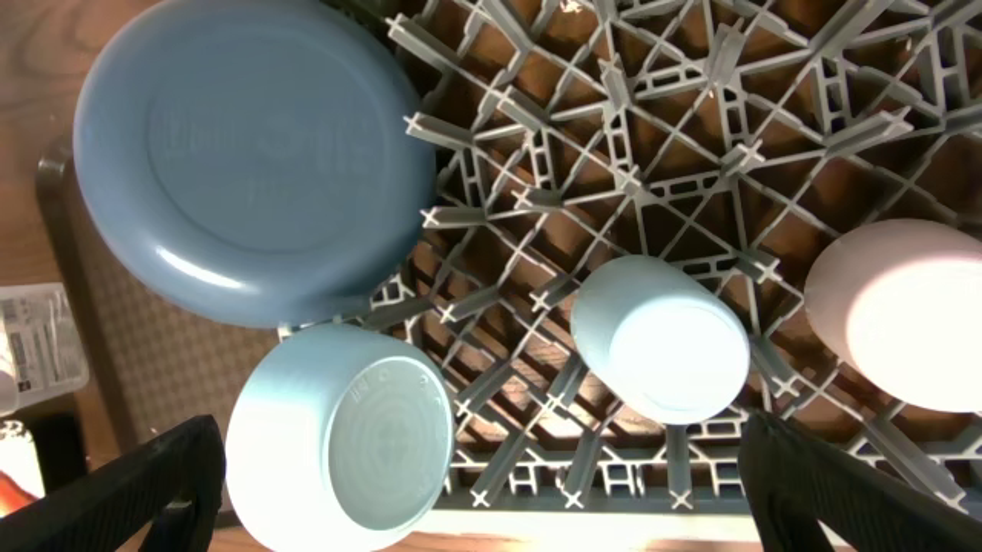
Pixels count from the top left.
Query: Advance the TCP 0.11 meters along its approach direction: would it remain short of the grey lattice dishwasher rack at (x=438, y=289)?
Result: yes
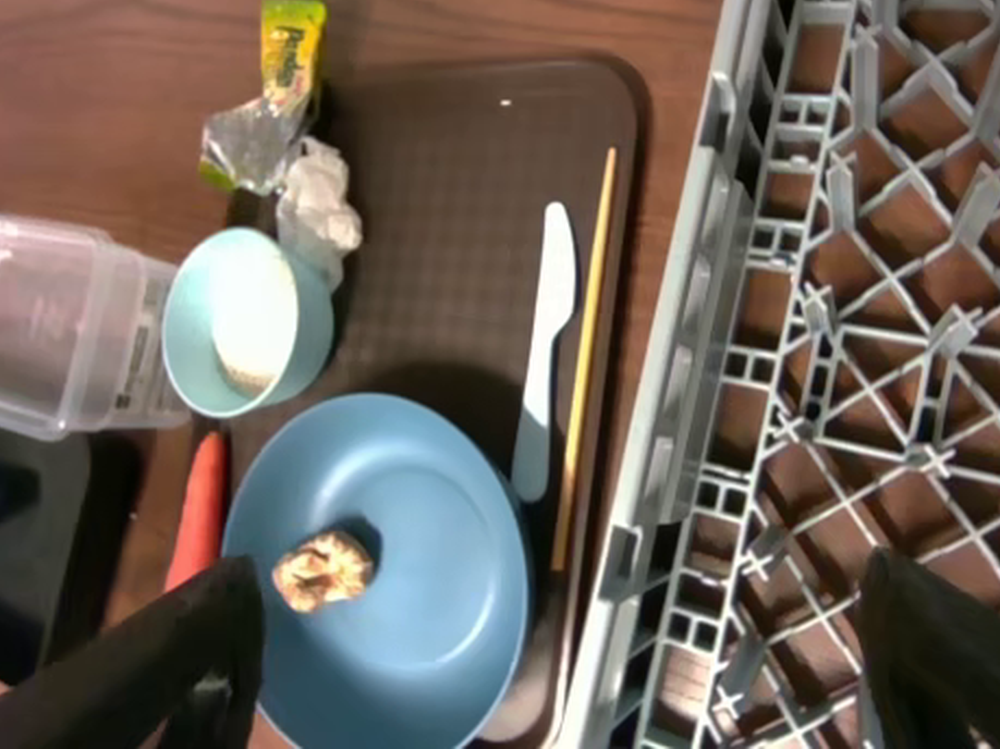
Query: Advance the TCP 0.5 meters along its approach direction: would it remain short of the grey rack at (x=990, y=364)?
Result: no
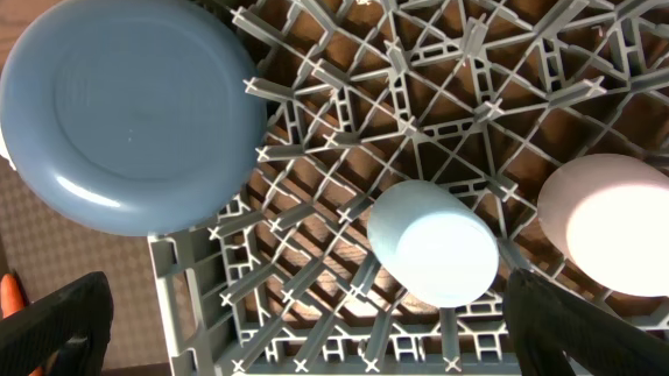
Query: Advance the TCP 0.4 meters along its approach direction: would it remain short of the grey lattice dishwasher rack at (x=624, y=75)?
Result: no
